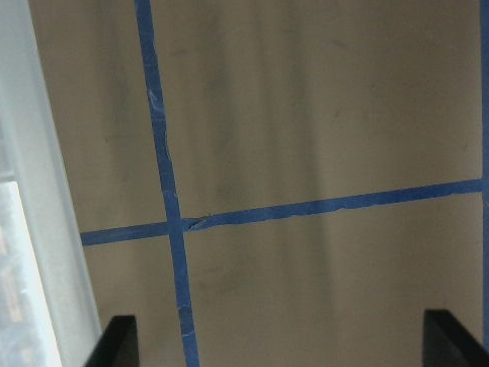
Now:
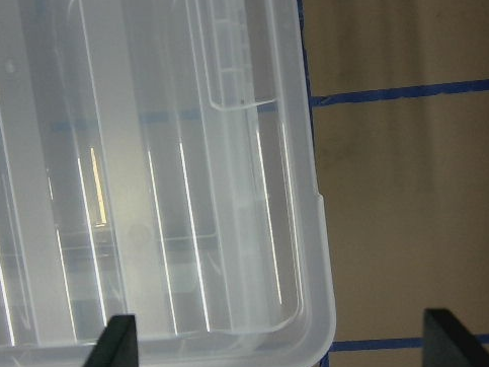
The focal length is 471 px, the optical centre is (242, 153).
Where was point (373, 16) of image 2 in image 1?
[256, 116]
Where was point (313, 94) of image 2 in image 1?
[183, 216]
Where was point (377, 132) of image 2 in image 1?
[265, 258]
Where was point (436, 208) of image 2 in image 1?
[337, 340]
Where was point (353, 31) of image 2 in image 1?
[232, 135]
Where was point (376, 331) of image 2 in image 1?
out of view
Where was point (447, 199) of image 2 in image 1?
[350, 329]
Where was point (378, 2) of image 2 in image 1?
[261, 98]
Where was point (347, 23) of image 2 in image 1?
[224, 125]
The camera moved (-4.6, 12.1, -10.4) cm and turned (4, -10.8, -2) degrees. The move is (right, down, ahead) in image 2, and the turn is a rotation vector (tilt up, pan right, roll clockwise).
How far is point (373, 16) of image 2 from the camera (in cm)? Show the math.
Match in image 1: (256, 116)
Lens distortion: small
Without the rotation = (256, 116) rotated by (-4, 10.8, 2) degrees = (347, 151)
Shift in y = 151 − 16 = 135 px
Pixels from centre = 151 − 153 = -2 px
Depth = (focal length × move down − pixels from centre × move ahead) / shift = (471 × 12.1 − (-2) × (-10.4)) / 135 = (5699.1 − 20.8) / 135 = 5678.3 / 135 = 42.1 cm
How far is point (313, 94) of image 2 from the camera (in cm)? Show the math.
Match in image 1: (183, 216)
Lens distortion: small
Without the rotation = (183, 216) rotated by (-4, 10.8, 2) degrees = (269, 249)
Shift in y = 249 − 94 = 155 px
Pixels from centre = 249 − 153 = 96 px
Depth = (focal length × move down − pixels from centre × move ahead) / shift = (471 × 12.1 − 96 × (-10.4)) / 155 = (5699.1 − (-998.4)) / 155 = 6697.5 / 155 = 43.2 cm
